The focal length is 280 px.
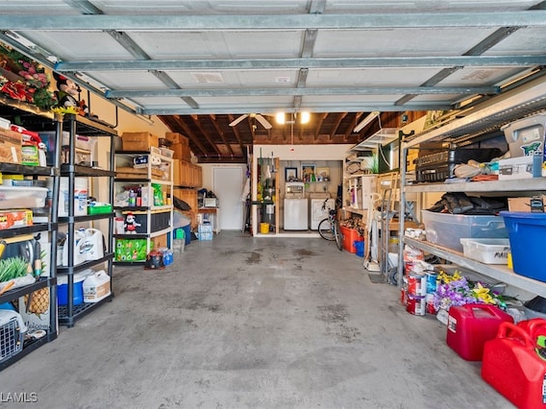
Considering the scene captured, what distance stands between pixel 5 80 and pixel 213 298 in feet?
8.66

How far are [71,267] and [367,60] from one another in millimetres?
3082

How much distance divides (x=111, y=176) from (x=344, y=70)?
264cm

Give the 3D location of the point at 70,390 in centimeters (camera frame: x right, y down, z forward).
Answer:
(-124, 114, 177)

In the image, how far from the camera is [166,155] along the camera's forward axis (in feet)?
19.3

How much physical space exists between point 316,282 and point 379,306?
1026mm

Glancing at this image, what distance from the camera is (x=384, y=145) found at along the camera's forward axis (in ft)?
18.1

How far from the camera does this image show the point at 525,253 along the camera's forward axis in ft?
5.57

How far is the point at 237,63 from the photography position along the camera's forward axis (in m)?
2.27

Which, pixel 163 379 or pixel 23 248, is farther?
pixel 23 248

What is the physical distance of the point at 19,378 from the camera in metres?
1.88

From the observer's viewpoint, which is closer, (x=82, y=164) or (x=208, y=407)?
(x=208, y=407)

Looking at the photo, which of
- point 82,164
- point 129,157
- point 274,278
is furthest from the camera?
point 129,157

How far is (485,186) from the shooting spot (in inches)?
80.0

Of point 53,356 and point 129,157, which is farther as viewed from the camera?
point 129,157

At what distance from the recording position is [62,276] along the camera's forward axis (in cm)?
264

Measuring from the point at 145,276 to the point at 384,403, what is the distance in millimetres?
3615

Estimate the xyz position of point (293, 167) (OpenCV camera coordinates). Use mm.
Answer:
(678, -1194, 9160)

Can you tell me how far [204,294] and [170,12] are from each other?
9.45ft

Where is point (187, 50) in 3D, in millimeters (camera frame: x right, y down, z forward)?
(-646, -1176, 2179)

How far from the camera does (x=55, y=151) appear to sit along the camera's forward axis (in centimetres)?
237

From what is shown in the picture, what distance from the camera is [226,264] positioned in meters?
4.96

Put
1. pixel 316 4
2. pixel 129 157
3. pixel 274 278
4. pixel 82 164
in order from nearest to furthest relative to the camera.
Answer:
pixel 316 4, pixel 82 164, pixel 274 278, pixel 129 157
